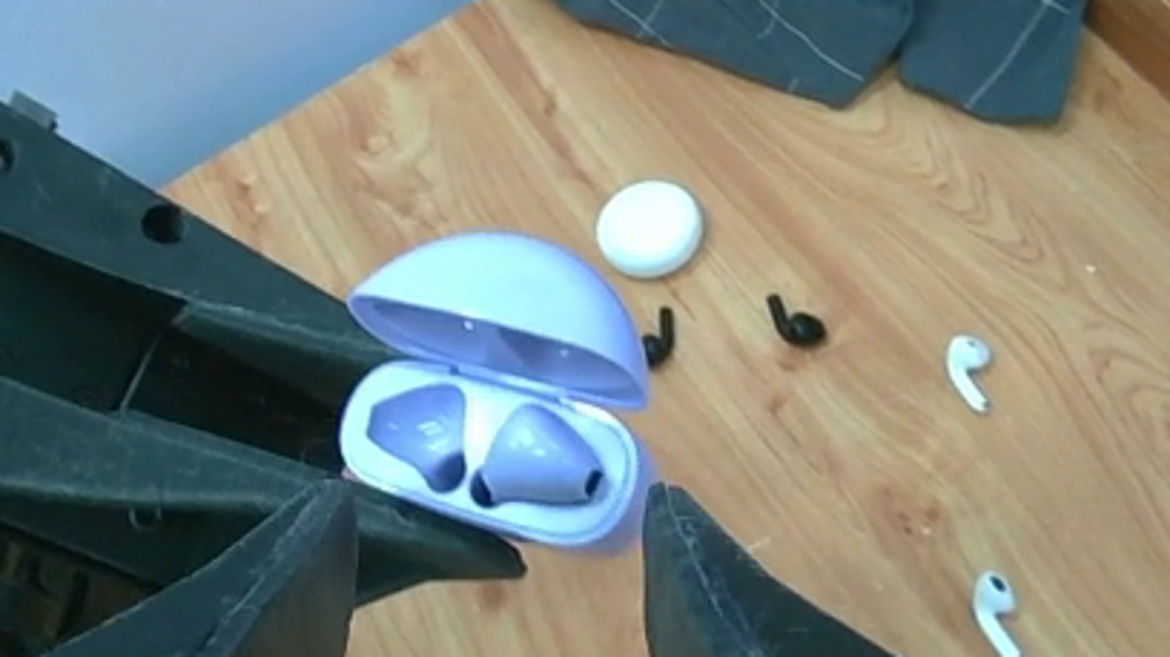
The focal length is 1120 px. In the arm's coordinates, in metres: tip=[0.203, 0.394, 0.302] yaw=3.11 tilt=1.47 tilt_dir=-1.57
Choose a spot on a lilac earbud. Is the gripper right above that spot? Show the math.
Lilac earbud: at (537, 463)
Where the gripper would land: (515, 541)
Error right in the image: about 0.005 m
Error up in the image: about 0.009 m
Image right, in the arm's axes = (cos(yaw), sin(yaw)) = (cos(3.11), sin(3.11)) = (-1.000, 0.032)
Image up, in the arm's axes = (-sin(yaw), cos(yaw)) = (-0.032, -1.000)
Move = error right * image right + error up * image up = 0.005 * (-1.000, 0.032) + 0.009 * (-0.032, -1.000) = (-0.005, -0.009) m
New position = tip + move = (0.203, 0.394) + (-0.005, -0.009) = (0.198, 0.385) m
Distance to move = sqrt((-0.005)^2 + (-0.009)^2) = 0.010 m
Lined up (within 0.02 m)? 0.010 < 0.02, so yes
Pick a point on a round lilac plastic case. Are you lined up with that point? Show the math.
Round lilac plastic case: at (486, 426)
Where the gripper would land: (515, 541)
Error right in the image: about -0.004 m
Error up in the image: about 0.016 m
Image right, in the arm's axes = (cos(yaw), sin(yaw)) = (cos(3.11), sin(3.11)) = (-1.000, 0.032)
Image up, in the arm's axes = (-sin(yaw), cos(yaw)) = (-0.032, -1.000)
Move = error right * image right + error up * image up = -0.004 * (-1.000, 0.032) + 0.016 * (-0.032, -1.000) = (0.003, -0.016) m
New position = tip + move = (0.203, 0.394) + (0.003, -0.016) = (0.206, 0.378) m
Distance to move = sqrt(0.003^2 + (-0.016)^2) = 0.016 m
Lined up (within 0.02 m)? 0.016 < 0.02, so yes
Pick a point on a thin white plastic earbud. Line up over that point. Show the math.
Thin white plastic earbud: at (996, 603)
Where the gripper would land: (515, 541)
Error right in the image: about 0.090 m
Error up in the image: about 0.085 m (measured in the arm's xy plane; from this camera angle, the point appears below the landing spot)
Image right, in the arm's axes = (cos(yaw), sin(yaw)) = (cos(3.11), sin(3.11)) = (-1.000, 0.032)
Image up, in the arm's axes = (-sin(yaw), cos(yaw)) = (-0.032, -1.000)
Move = error right * image right + error up * image up = 0.090 * (-1.000, 0.032) + 0.085 * (-0.032, -1.000) = (-0.093, -0.082) m
New position = tip + move = (0.203, 0.394) + (-0.093, -0.082) = (0.110, 0.312) m
Distance to move = sqrt((-0.093)^2 + (-0.082)^2) = 0.124 m
Lined up before moving (within 0.02 m)? 0.124 >= 0.02, so no
